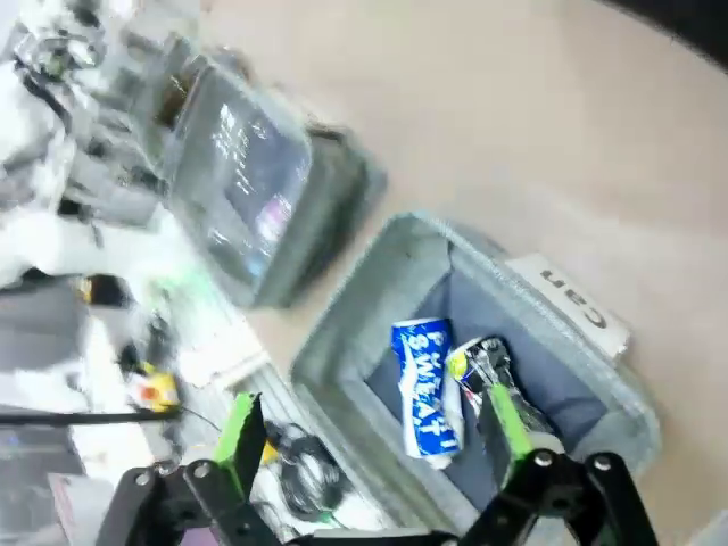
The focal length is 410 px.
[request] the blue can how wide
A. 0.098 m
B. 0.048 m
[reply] B
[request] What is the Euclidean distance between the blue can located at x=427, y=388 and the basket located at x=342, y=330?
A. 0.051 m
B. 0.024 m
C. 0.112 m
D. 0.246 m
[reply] C
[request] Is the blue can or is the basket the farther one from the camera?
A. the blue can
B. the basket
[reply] B
